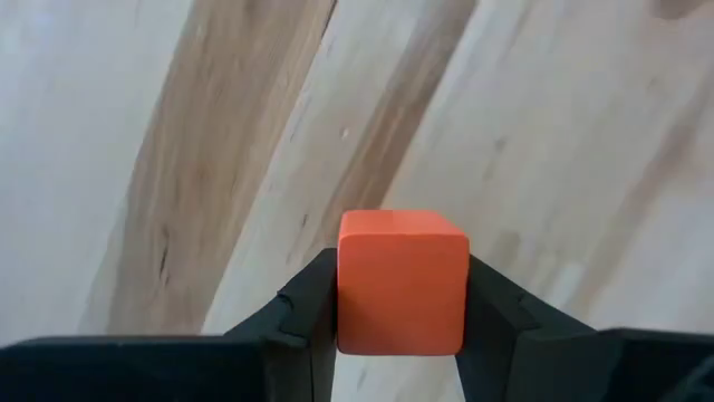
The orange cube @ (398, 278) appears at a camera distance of 82 millimeters.
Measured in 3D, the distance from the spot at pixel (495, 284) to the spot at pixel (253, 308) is 100 millimeters.
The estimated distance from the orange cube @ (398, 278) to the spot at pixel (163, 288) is 106 millimeters.
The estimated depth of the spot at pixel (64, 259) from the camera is 137 millimeters.
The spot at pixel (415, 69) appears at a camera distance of 130 millimeters.
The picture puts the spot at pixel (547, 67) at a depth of 131 millimeters.
